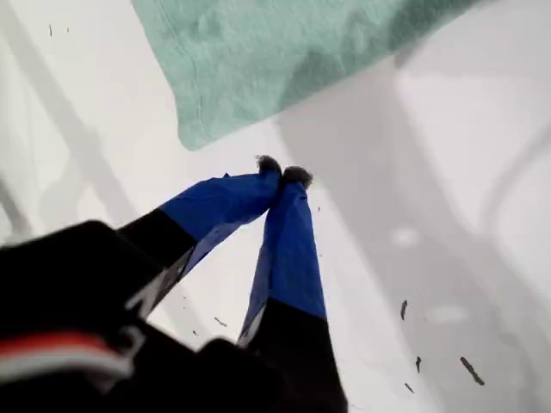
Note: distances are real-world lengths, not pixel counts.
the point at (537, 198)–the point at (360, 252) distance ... 80 mm
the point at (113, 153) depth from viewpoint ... 307 mm
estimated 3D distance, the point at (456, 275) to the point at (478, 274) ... 9 mm
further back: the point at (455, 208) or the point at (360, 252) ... the point at (360, 252)
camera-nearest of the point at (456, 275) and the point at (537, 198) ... the point at (537, 198)
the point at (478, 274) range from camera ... 181 mm
